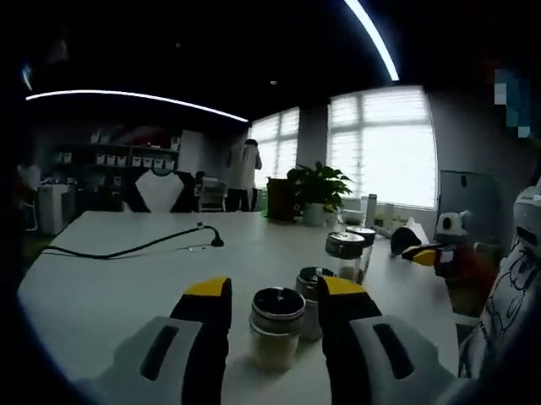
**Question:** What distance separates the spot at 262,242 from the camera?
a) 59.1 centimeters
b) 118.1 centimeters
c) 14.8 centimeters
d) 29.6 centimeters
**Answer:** a) 59.1 centimeters

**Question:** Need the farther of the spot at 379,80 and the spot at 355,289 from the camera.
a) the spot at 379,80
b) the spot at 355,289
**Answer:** a) the spot at 379,80

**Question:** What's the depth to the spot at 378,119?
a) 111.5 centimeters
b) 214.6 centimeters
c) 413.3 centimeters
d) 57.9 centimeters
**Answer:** b) 214.6 centimeters

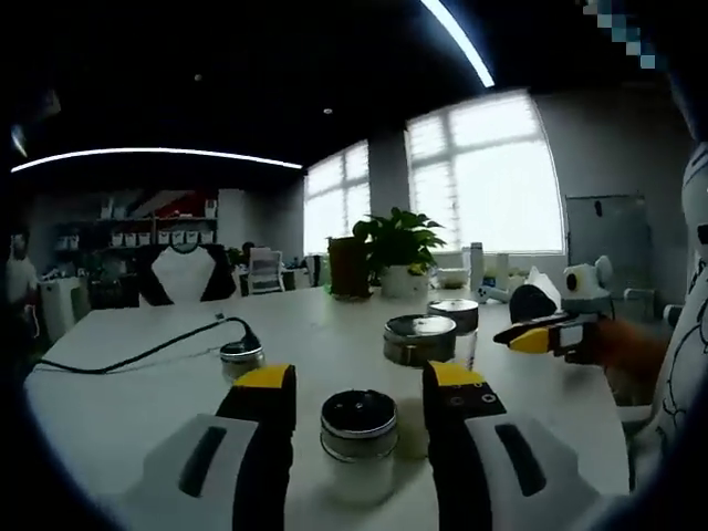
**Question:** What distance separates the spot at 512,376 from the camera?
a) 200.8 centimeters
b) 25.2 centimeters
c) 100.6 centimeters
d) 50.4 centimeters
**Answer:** b) 25.2 centimeters

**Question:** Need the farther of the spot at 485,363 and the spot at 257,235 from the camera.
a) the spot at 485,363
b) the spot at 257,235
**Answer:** b) the spot at 257,235

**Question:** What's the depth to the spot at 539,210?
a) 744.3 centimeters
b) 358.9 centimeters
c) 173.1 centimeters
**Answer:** c) 173.1 centimeters

